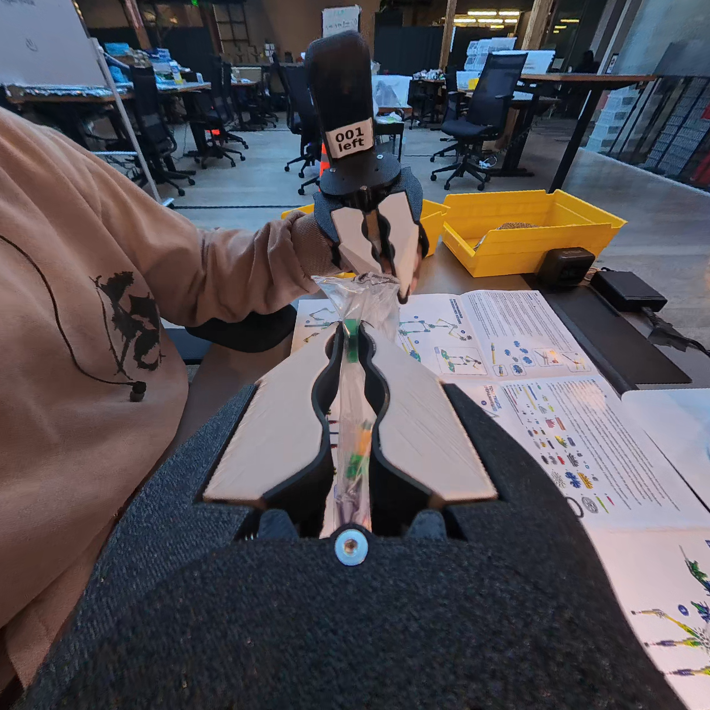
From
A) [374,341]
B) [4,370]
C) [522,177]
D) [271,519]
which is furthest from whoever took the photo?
[522,177]

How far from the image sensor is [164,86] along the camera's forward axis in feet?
10.645

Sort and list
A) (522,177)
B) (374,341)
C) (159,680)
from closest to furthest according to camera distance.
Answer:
(159,680) < (374,341) < (522,177)

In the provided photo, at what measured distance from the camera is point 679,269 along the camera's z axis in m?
2.017

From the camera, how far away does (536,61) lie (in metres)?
3.096

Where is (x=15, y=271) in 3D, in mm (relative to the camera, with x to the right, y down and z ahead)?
(-267, -66, 235)

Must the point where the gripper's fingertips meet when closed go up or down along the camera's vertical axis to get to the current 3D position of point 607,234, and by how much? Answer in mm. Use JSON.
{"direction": "up", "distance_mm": 219}

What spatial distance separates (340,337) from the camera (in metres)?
0.125

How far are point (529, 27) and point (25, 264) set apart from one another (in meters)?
6.170

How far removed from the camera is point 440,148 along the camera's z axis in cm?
473.2

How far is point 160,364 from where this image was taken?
0.365 metres

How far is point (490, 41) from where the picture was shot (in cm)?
416.1

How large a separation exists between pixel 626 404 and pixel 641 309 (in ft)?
0.830

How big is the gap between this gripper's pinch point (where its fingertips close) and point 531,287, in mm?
570

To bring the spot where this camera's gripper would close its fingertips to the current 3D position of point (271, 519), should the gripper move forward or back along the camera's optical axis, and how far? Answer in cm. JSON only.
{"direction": "back", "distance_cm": 9.4}

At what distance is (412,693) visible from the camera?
0.038 metres

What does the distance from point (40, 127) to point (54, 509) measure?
370mm

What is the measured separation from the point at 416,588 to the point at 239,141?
6.134 metres

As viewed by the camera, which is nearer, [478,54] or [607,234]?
[607,234]

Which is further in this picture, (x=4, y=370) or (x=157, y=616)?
(x=4, y=370)

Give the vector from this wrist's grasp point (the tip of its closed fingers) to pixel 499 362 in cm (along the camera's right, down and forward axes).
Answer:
(21.1, 2.6, 28.3)

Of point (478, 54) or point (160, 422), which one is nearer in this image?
point (160, 422)

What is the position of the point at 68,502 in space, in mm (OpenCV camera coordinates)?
(-224, 116, 233)

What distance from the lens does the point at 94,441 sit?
0.263m

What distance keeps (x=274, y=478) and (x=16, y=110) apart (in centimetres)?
419.5

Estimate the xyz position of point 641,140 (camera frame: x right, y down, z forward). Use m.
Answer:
(3.949, -2.959, 4.113)

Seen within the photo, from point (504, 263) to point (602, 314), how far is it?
19.0 centimetres
